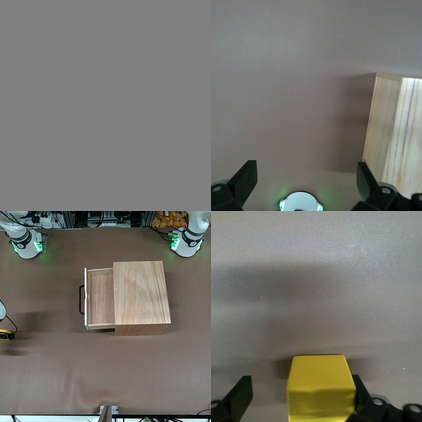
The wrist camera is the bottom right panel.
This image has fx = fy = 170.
Does aligning the hand with the block at (x=320, y=384) involve moving right? (Y/N) Y.
Depth reading at the block at (x=320, y=384)? Reply in plain English. The camera is separated from the block at (x=320, y=384) by 13.0 centimeters.
